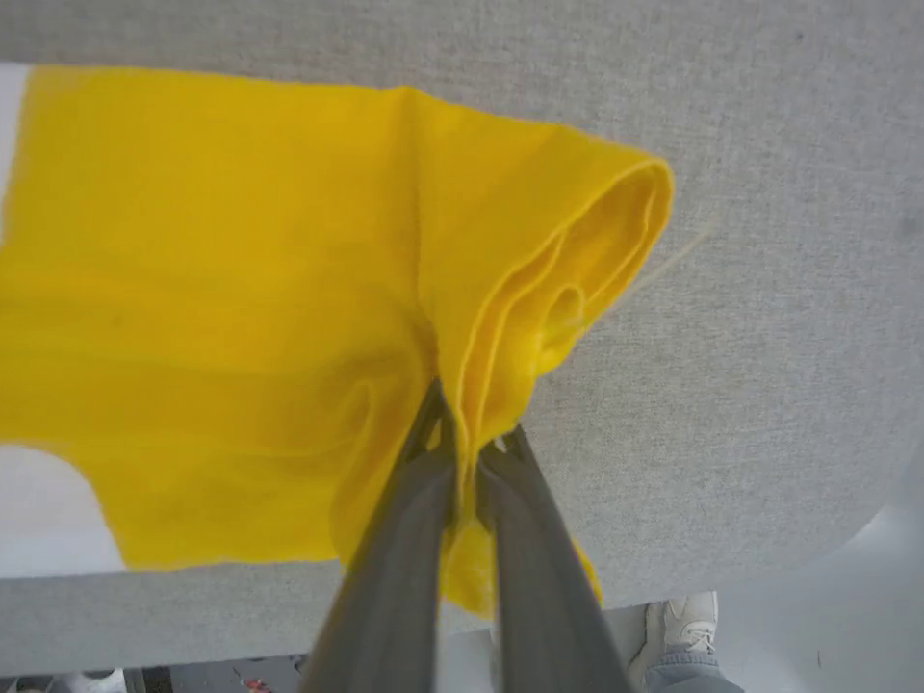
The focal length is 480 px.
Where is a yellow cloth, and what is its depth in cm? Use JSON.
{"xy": [291, 246], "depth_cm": 11.5}
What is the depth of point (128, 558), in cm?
13.0
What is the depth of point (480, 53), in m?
0.122
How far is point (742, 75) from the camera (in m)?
0.140
